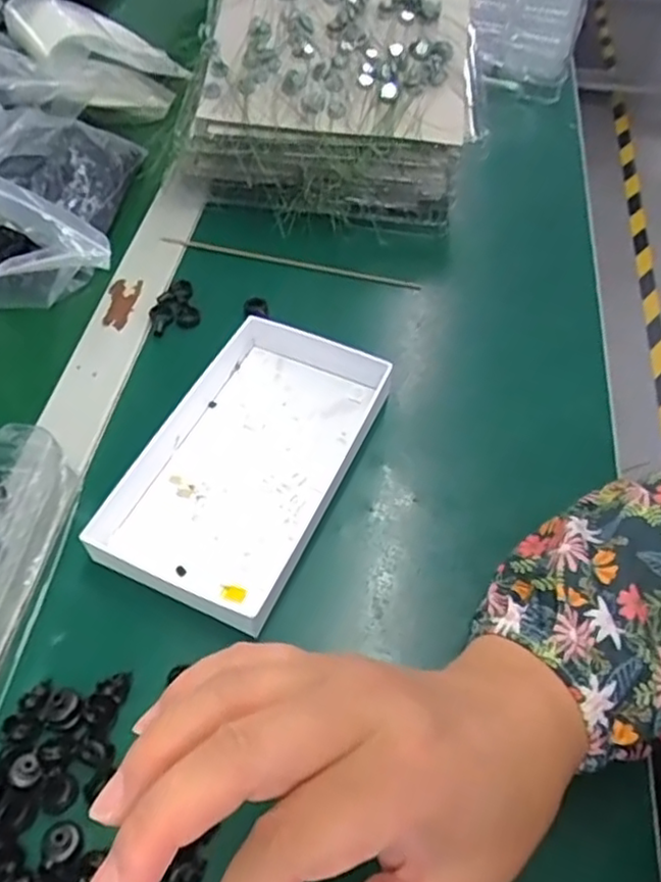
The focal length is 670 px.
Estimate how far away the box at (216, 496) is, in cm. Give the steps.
Opposite edges: (310, 332), (168, 597)
Actual span ≈ 16.9 cm
Span in the image = √((310 − 168)² + (597 − 332)²) = 301 px
Depth = focal length × actual span ÷ span in the image = 670 × 16.9 ÷ 301 = 37.6 cm
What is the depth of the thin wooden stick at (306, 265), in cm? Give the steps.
Opposite edges: (161, 239), (421, 287)
Actual span ≈ 19.2 cm
Span in the image = √((421 − 161)² + (287 − 239)²) = 264 px
Depth = focal length × actual span ÷ span in the image = 670 × 19.2 ÷ 264 = 48.7 cm
